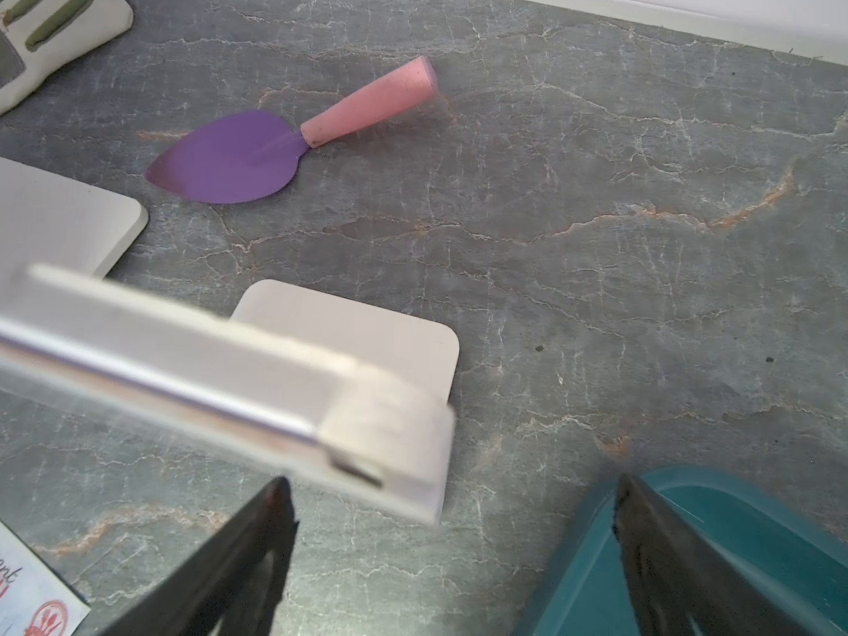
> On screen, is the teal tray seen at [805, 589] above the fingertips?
no
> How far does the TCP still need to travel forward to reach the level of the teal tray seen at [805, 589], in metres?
0.05 metres
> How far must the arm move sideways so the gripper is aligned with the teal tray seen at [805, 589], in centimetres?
right: 18 centimetres
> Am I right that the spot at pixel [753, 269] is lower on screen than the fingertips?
no
